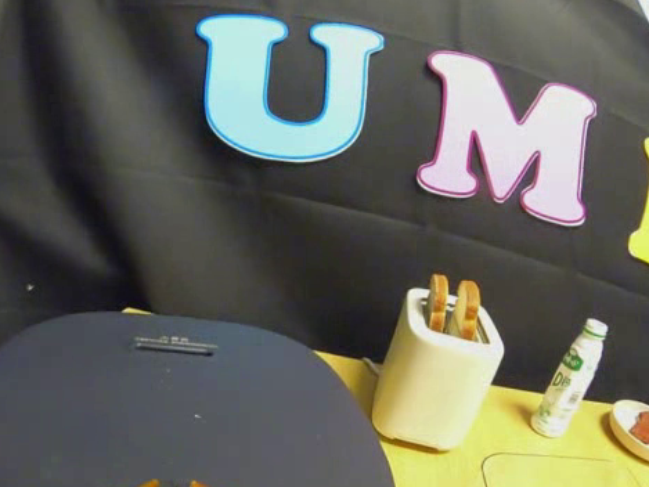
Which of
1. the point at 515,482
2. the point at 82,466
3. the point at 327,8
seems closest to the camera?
the point at 82,466

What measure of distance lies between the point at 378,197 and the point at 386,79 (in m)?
0.239

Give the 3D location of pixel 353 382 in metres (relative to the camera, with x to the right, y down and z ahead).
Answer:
(0.055, 0.243, 0.670)

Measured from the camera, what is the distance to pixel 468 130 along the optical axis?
29.70 inches

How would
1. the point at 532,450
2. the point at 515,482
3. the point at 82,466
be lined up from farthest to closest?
the point at 532,450, the point at 515,482, the point at 82,466

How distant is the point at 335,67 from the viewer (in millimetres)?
735

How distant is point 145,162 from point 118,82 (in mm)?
188

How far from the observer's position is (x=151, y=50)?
710 mm

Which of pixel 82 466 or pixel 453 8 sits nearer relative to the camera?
pixel 82 466

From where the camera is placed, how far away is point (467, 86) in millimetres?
740

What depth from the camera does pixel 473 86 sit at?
740mm

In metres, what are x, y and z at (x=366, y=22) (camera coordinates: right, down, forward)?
(0.111, -0.451, 0.721)

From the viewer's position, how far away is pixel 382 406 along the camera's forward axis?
52.7 cm

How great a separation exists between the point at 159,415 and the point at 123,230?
668 millimetres

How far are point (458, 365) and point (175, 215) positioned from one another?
549 millimetres

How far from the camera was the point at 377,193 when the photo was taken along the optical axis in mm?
775

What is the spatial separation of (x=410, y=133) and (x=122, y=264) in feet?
1.976

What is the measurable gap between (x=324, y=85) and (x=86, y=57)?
0.444 m

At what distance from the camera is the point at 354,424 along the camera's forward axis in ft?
0.623

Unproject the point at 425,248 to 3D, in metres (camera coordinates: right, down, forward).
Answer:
(0.185, 0.006, 0.792)

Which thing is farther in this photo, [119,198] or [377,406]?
[119,198]

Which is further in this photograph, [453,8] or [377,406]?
[453,8]

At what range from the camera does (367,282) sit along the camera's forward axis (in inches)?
31.58
